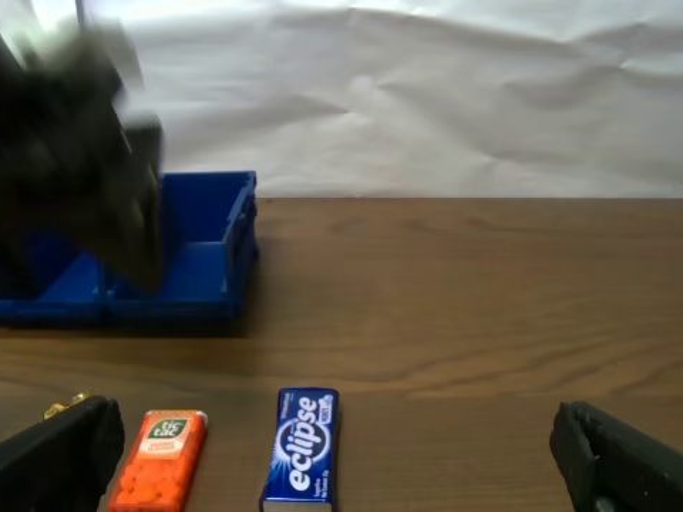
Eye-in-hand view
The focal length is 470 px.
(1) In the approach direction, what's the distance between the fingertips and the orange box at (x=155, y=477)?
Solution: Roughly 92 millimeters
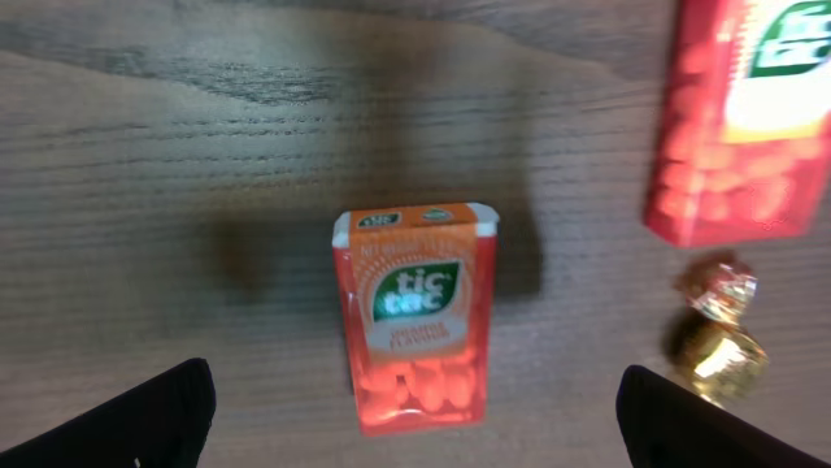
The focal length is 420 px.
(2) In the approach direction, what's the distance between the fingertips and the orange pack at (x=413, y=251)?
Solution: Roughly 16 millimeters
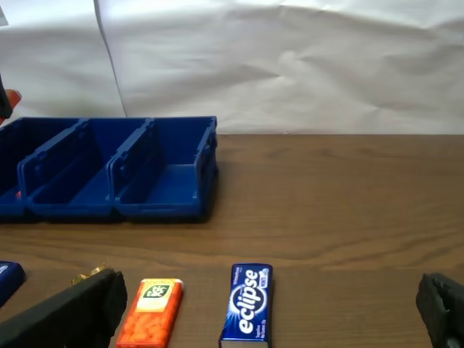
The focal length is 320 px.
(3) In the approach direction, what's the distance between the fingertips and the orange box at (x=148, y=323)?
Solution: Roughly 92 millimeters
